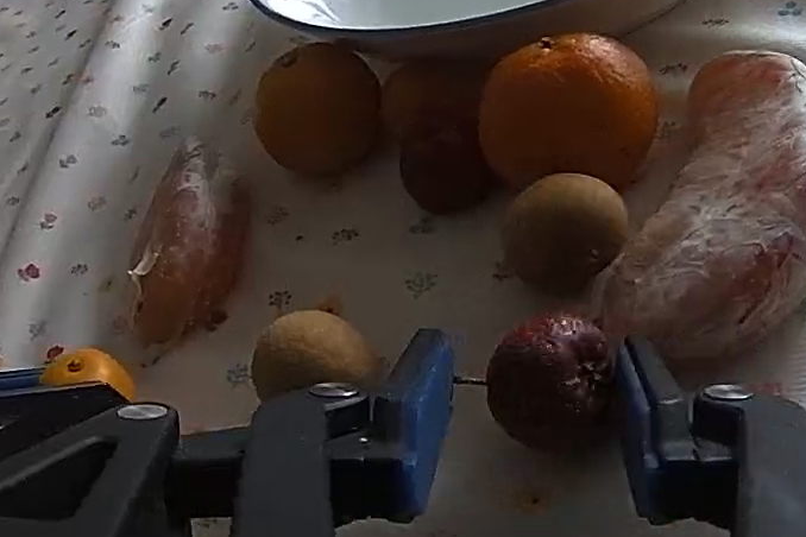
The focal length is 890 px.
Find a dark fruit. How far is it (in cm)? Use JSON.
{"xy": [551, 380], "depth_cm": 15.6}
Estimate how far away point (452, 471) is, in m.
0.167
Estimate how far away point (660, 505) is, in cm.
9.2
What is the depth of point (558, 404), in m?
0.155
